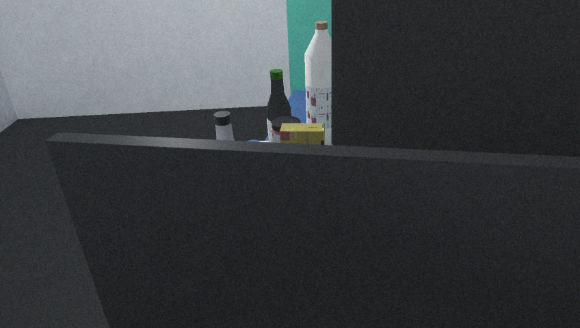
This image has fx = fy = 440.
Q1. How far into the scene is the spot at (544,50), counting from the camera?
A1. 0.510 metres

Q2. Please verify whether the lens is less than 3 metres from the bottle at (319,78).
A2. yes

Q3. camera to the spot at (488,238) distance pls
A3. 0.390 metres

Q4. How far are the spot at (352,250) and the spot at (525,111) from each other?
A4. 0.303 metres

